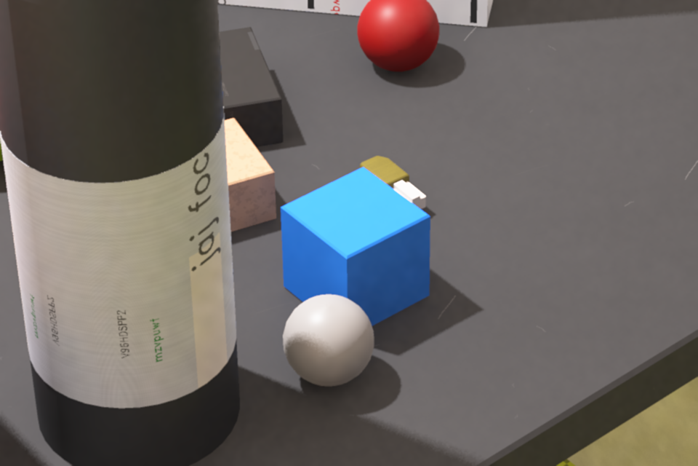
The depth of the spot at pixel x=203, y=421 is nine hundred fifty millimetres.
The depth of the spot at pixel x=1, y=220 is one thousand ninety-one millimetres.
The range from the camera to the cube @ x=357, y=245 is nine hundred ninety-six millimetres.
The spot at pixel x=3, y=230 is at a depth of one thousand eighty-five millimetres.
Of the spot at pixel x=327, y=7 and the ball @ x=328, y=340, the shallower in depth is the ball @ x=328, y=340.
